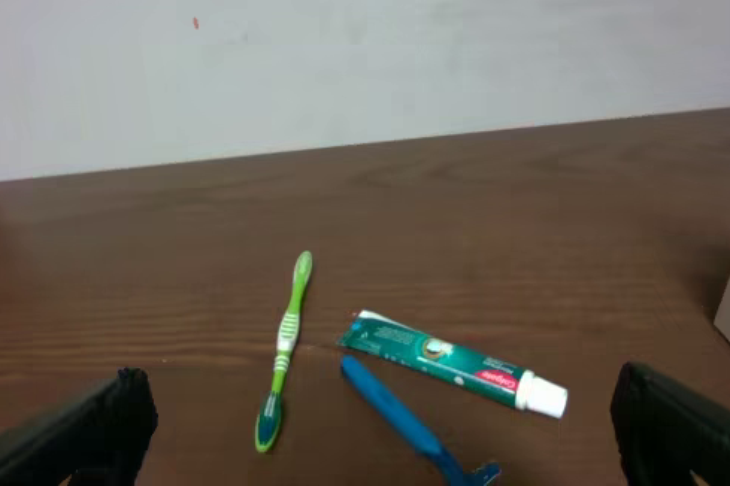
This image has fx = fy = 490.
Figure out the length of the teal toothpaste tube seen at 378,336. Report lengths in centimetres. 14.0 centimetres or so.
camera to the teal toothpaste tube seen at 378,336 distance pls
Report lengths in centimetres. The depth is 31.5 centimetres.
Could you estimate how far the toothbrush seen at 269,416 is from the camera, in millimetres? I'd say 274 millimetres.
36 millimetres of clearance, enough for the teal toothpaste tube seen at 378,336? yes
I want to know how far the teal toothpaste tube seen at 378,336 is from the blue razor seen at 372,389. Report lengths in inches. Straight line: 1.7 inches.
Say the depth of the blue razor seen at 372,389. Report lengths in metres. I'd estimate 0.278 metres.
